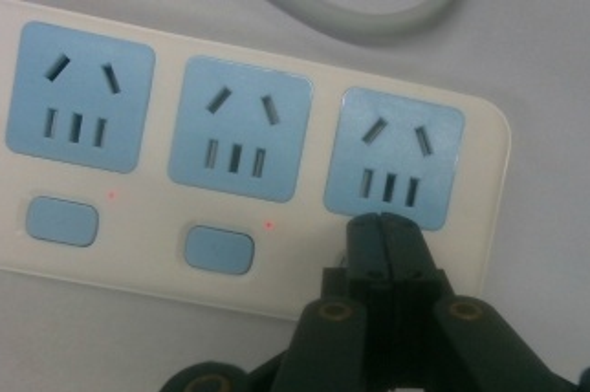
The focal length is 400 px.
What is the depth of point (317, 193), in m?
0.106
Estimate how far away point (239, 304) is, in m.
0.107
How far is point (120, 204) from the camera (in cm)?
10.4
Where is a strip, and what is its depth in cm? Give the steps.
Location: (231, 228)
Opposite edges: (192, 301), (237, 46)
Apparent size = √((237 − 192)² + (301 − 46)²) = 259 px
True size ≈ 6.8 cm
Distance from the camera = focal length × true size / apparent size = 400 × 6.8 / 259 = 10.5 cm
